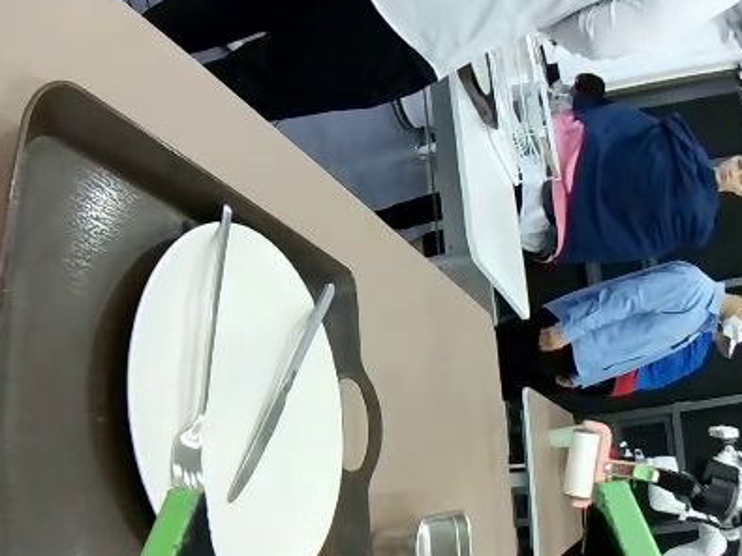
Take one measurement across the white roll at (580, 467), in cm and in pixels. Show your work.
Physical size ≈ 10.4 cm
Opposite edges: (576, 498), (586, 433)
Apparent size = sqrt((586 - 576)^2 + (498 - 433)^2) = 66 px
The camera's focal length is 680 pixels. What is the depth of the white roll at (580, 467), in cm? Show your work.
Distance from the camera = focal length * physical size / apparent size = 680 * 10.4 / 66 = 107.2 cm
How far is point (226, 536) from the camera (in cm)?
40.9
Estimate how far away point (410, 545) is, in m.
0.610
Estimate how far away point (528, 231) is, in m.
1.934
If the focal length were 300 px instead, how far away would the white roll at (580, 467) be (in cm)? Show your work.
Distance from the camera = focal length * physical size / apparent size = 300 * 10.4 / 66 = 47.3 cm
